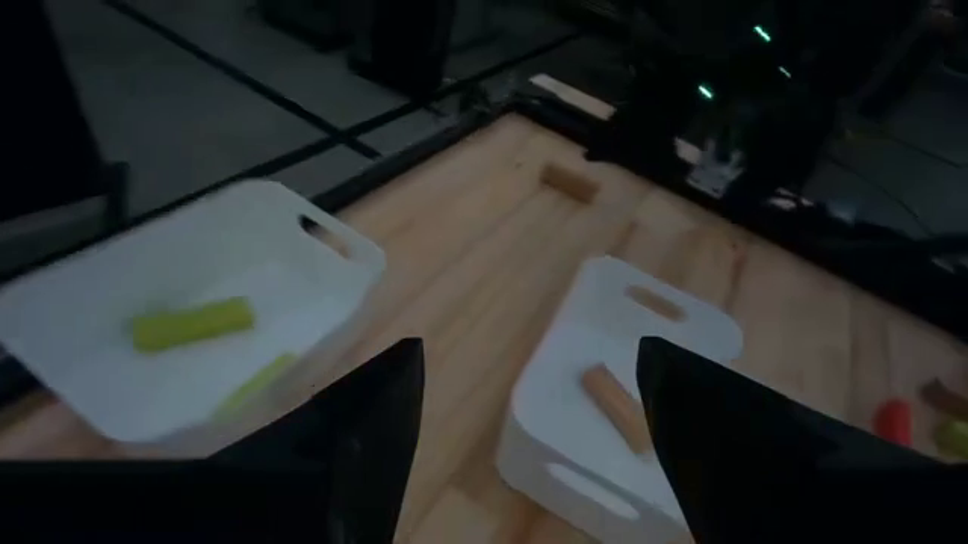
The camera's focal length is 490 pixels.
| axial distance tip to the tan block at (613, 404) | 253mm |
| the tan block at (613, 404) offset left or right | 94mm to the right |
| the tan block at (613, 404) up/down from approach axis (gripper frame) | 185mm down |
